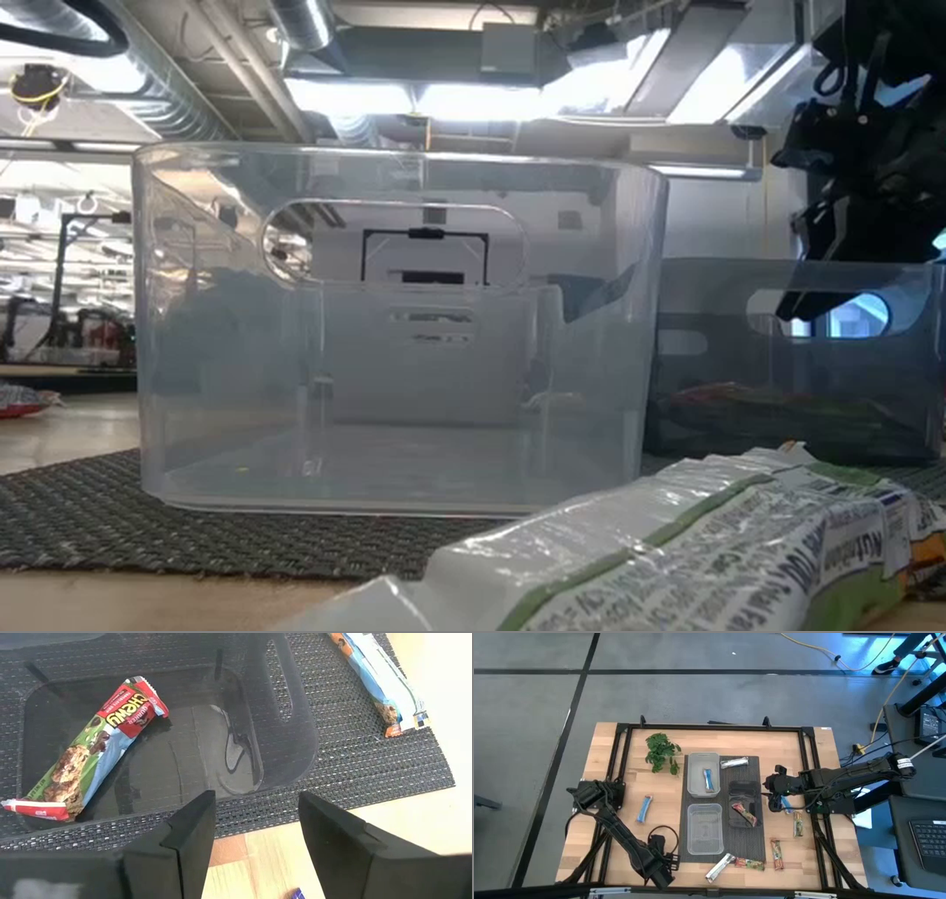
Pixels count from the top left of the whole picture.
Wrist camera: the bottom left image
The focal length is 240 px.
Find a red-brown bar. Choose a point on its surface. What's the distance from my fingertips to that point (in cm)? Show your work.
Where the fingertips would meet: pixel (259, 806), depth ≈ 10.9 cm
Red-brown bar: pixel (87, 744), depth ≈ 15.6 cm
Forward = object depth - fingertip depth = 15.6 - 10.9 = 4.7 cm
Right of the fingertips ≈ -10.8 cm
Down from the fingertips ≈ -3.2 cm
Total distance = √(forward² + right² + down²) = √(4.7² + (-10.8)² + (-3.2)²) = 12.2 cm
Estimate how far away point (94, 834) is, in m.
0.165
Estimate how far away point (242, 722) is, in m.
0.203
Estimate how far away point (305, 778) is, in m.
0.195
